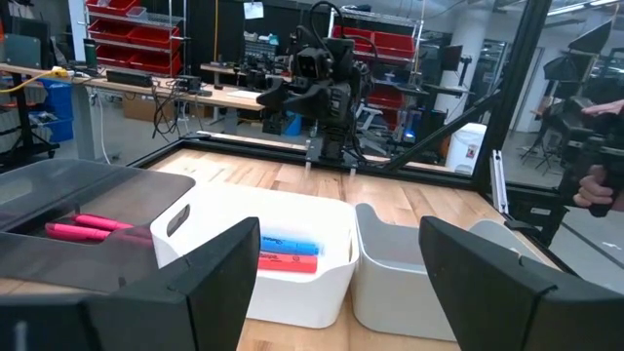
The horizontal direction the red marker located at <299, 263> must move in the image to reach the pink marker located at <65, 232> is left.
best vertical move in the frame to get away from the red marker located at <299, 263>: up
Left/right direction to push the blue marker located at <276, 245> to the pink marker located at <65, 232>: left.
